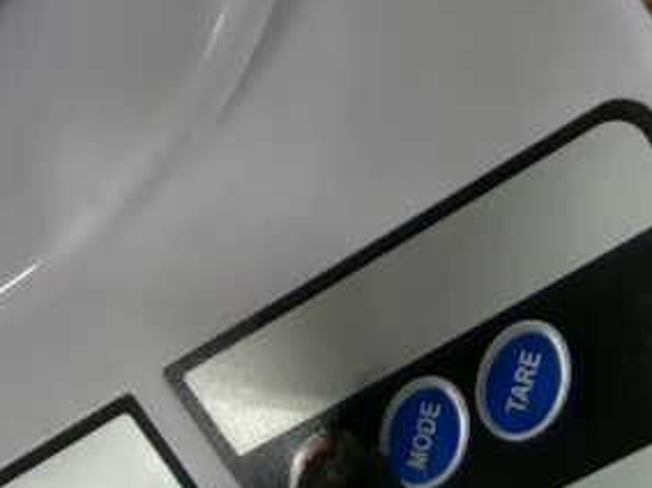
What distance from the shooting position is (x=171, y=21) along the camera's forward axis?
8.2 centimetres

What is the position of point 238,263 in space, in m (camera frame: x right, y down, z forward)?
(-0.011, 0.002, 0.096)

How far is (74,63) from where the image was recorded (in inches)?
3.30

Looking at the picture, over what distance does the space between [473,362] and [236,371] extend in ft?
0.10

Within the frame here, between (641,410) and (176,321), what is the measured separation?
0.06 metres

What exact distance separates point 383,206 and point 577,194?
0.02 m

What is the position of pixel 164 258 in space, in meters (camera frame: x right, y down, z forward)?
(-0.021, 0.002, 0.098)

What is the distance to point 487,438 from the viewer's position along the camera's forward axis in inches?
3.70

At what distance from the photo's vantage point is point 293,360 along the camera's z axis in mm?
97

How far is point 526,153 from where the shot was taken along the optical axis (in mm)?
87

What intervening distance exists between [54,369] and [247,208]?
0.116ft

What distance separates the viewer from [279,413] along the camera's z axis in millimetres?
98

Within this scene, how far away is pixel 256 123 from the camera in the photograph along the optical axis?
0.305ft

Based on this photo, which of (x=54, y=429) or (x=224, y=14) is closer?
(x=224, y=14)

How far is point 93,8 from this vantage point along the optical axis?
0.08 metres

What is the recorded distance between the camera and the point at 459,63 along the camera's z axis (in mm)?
87

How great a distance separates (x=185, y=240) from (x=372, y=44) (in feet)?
0.11

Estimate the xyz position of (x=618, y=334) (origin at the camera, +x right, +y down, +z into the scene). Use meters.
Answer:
(0.035, 0.011, 0.089)

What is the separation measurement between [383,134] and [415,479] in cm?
4.4
